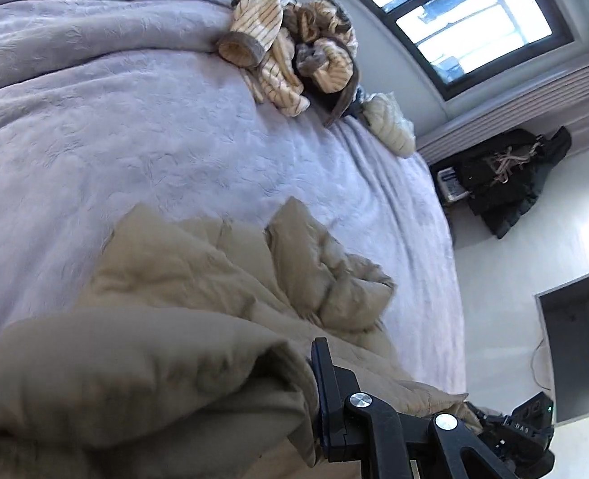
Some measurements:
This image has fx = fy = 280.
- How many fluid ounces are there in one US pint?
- 16 fluid ounces
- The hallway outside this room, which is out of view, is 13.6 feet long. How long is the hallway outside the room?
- The hallway is 13.6 feet long.
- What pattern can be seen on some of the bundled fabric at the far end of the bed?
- Some of it has stripes in light and darker tones.
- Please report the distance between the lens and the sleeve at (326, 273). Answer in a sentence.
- Along the camera's viewing axis, the sleeve at (326, 273) is 384 mm out.
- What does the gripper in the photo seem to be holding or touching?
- It seems to be holding part of a tan, padded garment.
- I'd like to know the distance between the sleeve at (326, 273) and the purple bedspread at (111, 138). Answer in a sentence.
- The vector from the sleeve at (326, 273) to the purple bedspread at (111, 138) has a length of 358 mm.
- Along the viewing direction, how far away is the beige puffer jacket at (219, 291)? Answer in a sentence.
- From the viewpoint of this photo, the beige puffer jacket at (219, 291) is 270 mm away.
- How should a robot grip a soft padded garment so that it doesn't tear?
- Gently, without yanking
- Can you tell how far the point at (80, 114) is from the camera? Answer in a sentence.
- The z-distance from the camera to the point at (80, 114) is 277 mm.
